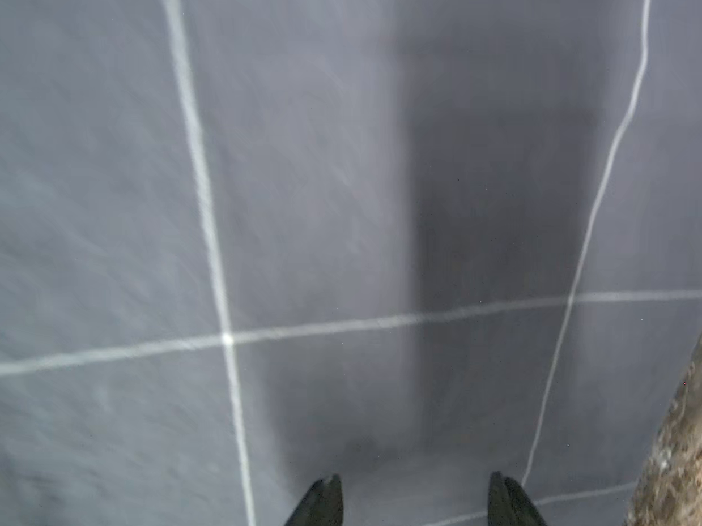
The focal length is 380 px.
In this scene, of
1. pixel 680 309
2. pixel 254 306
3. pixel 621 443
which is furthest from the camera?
pixel 621 443

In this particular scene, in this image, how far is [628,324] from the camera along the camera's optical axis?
0.118 meters

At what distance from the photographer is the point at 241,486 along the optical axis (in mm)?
117

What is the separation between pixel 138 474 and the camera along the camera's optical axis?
11.0 cm

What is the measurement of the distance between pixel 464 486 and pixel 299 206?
0.374 ft

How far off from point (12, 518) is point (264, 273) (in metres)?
0.089

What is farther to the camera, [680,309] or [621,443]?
[621,443]

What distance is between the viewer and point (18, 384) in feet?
0.310

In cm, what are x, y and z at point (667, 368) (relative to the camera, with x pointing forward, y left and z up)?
(13.0, -12.4, -3.8)

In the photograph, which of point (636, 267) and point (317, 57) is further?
point (636, 267)

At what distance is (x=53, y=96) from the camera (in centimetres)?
7.5

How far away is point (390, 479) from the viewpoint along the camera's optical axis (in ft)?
0.416

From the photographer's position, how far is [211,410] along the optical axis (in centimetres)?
10.5

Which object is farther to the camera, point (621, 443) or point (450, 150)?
point (621, 443)

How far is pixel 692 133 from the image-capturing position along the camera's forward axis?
9.3cm

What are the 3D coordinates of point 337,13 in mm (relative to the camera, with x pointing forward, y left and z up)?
(73, 2, 43)

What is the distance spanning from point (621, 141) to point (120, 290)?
12.4 cm

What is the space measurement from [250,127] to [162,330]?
4.8 centimetres

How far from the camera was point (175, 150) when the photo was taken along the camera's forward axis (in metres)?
0.079

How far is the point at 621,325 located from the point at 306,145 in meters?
0.116

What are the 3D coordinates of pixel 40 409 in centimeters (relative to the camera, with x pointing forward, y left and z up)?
(9.8, 6.9, -3.1)

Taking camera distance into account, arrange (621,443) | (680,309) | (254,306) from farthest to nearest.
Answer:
(621,443)
(680,309)
(254,306)

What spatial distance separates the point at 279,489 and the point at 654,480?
0.179 metres
